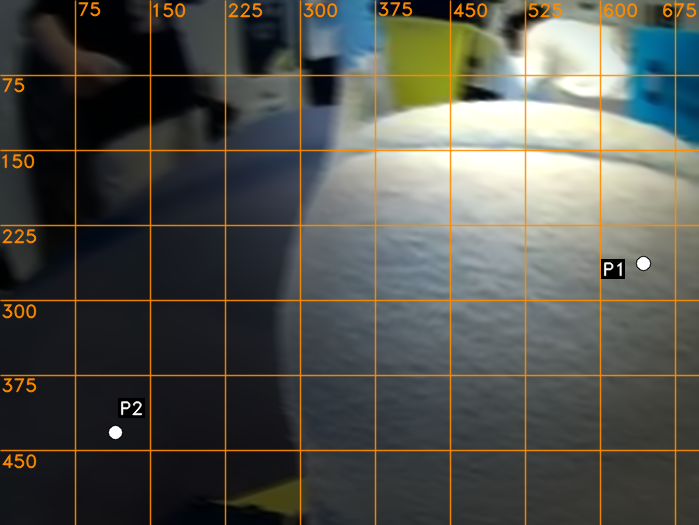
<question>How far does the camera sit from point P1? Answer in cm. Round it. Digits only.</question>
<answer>5</answer>
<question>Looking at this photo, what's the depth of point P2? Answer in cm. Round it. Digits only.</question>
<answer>19</answer>
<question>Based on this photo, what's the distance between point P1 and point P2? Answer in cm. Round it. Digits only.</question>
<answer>22</answer>
